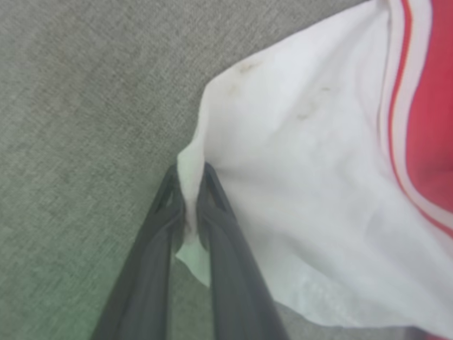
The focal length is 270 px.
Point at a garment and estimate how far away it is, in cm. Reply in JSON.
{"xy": [321, 145], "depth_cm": 9.5}
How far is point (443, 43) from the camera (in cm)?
10.0
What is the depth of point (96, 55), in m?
0.089
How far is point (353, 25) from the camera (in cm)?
9.6
